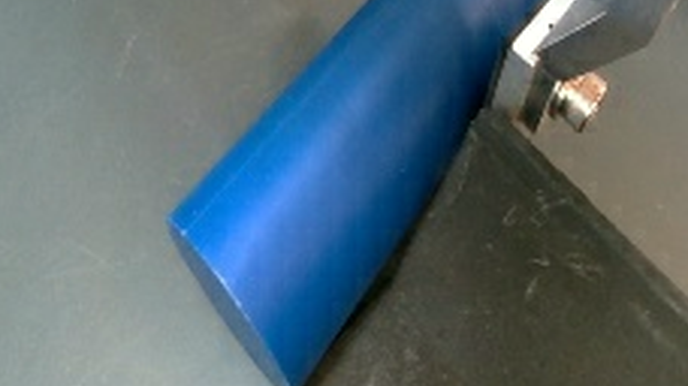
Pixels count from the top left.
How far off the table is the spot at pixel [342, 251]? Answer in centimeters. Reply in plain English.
Its height is 3.0 cm.
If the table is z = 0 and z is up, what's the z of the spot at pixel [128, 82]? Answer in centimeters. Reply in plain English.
Its height is 0.0 cm.
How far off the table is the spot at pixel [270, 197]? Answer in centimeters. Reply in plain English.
Its height is 3.9 cm.
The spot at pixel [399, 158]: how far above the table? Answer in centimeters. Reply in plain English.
It's 3.2 cm up.
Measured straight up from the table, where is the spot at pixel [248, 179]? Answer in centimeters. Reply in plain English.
Its height is 3.9 cm.
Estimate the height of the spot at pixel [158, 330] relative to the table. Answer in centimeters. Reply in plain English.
Its height is 0.0 cm.
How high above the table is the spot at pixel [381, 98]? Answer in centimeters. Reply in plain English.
It's 3.7 cm up.
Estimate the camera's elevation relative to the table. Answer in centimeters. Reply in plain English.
The camera is at 11.7 cm.
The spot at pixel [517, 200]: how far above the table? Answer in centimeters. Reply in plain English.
It's 3.2 cm up.
